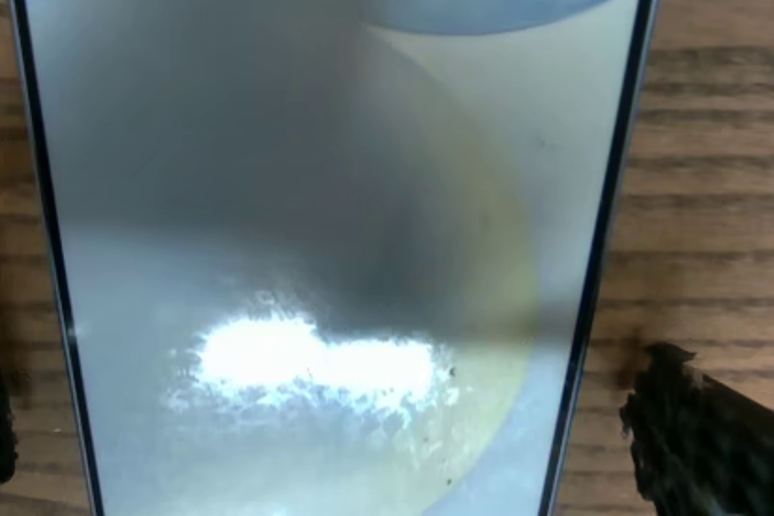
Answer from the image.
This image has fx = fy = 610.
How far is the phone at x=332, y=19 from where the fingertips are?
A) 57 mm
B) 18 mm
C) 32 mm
A
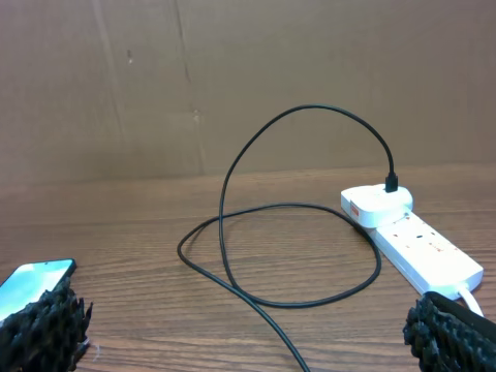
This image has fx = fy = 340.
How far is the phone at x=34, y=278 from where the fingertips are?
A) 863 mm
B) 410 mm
B
